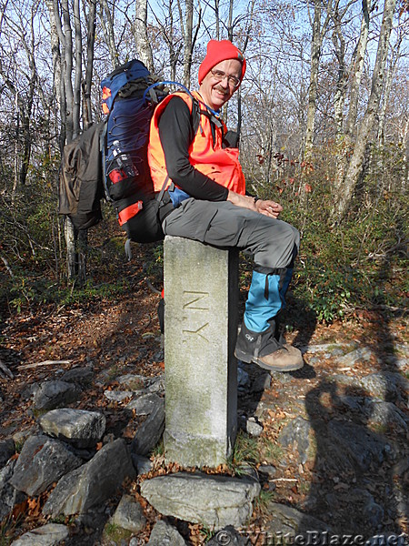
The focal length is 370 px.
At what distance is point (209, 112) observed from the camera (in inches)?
95.1

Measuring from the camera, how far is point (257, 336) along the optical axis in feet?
7.96

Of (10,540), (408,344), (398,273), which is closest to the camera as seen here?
(10,540)

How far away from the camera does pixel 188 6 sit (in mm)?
12016

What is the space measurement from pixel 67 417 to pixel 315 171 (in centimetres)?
844

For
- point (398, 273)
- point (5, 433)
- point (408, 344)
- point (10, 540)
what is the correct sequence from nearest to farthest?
point (10, 540) → point (5, 433) → point (408, 344) → point (398, 273)

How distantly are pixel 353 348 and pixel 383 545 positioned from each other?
287 cm

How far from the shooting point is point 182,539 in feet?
7.36

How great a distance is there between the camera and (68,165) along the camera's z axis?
2.50 metres

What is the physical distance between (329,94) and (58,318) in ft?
70.1

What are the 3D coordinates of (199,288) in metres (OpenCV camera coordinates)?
(-0.03, 0.11, 2.47)

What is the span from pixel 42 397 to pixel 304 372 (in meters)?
2.82

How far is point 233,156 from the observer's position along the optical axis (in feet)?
8.15

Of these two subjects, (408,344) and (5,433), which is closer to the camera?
(5,433)

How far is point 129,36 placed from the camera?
18.6 metres

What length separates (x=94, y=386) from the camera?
13.5 ft

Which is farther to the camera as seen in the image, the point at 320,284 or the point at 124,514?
the point at 320,284

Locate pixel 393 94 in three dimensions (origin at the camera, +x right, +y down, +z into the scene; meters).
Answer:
(16.40, -15.53, 32.03)

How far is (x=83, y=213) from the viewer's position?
2.55 meters

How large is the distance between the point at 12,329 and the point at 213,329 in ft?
15.2

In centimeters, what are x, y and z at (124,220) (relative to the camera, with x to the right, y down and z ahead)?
(-53, -35, 247)

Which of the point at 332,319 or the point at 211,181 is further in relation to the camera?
the point at 332,319

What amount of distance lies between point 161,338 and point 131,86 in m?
3.48
